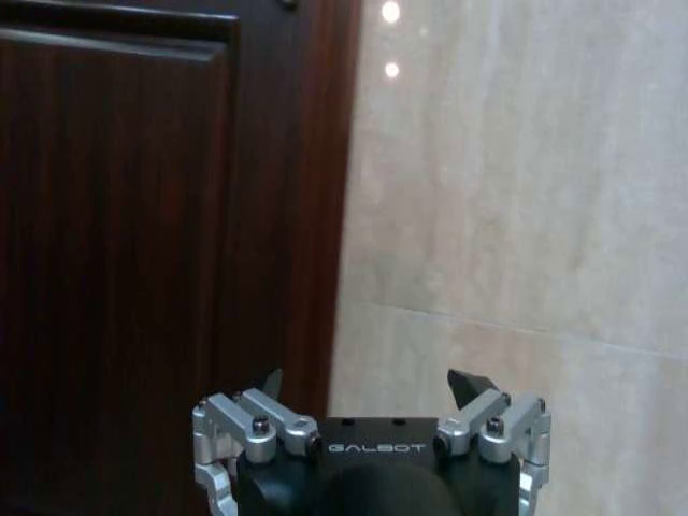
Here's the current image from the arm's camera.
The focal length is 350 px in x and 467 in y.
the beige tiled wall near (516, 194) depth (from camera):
37.0 cm
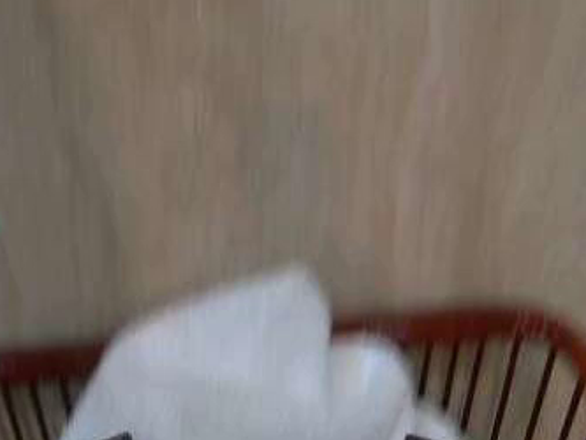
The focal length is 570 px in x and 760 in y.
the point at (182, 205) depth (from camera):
27.8 cm
